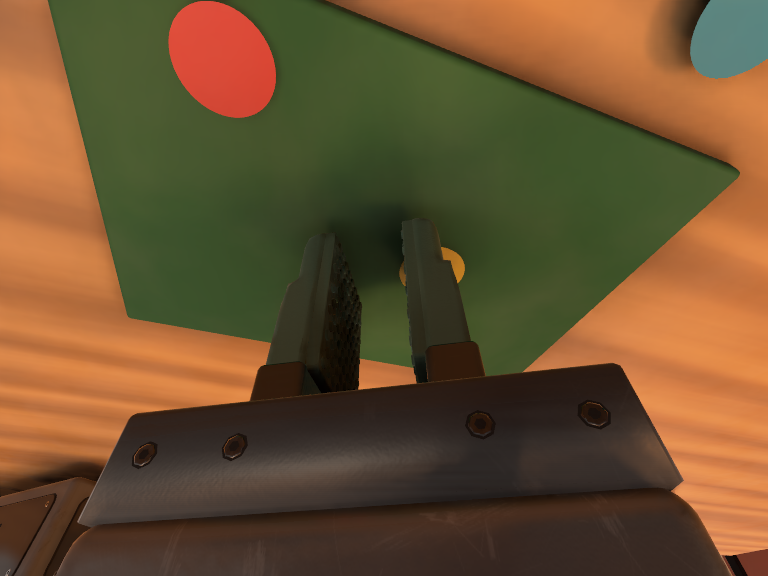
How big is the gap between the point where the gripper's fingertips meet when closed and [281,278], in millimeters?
44

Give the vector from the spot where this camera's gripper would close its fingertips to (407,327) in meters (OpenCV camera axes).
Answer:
(0.013, 0.026, 0.040)

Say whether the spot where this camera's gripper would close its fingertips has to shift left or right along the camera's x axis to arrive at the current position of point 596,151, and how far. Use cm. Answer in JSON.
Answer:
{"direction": "right", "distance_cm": 6.7}

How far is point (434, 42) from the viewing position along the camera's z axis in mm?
98

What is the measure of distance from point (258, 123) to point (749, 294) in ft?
0.731

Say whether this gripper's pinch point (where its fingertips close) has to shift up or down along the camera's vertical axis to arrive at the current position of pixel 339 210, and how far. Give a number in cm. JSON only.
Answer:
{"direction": "up", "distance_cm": 2.0}

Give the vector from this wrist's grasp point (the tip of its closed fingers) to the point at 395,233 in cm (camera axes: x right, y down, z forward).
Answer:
(0.6, -1.3, 0.2)

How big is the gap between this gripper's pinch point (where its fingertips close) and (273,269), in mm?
44

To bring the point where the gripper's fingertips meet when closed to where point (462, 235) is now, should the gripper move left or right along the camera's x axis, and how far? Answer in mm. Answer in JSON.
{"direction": "right", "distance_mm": 30}

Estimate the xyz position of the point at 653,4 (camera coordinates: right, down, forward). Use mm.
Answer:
(69, -72, 93)

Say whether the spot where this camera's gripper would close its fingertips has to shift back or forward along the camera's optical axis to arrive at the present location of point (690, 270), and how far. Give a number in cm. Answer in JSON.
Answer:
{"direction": "forward", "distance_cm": 2.8}

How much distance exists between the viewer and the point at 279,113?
4.04 inches

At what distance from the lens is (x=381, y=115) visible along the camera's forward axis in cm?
10.3

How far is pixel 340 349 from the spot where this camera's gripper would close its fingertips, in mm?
39

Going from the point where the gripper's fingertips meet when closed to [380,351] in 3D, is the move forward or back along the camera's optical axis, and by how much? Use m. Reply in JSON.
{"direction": "forward", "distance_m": 0.054}

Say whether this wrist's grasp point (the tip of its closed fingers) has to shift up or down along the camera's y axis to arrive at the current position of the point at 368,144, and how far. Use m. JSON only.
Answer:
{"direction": "up", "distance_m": 0.036}

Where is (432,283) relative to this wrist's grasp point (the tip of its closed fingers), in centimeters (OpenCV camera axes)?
(1.4, 0.6, -3.8)

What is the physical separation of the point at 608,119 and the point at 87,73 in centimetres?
14.3

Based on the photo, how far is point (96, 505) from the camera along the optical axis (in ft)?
0.204

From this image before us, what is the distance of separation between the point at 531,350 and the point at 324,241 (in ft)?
0.416
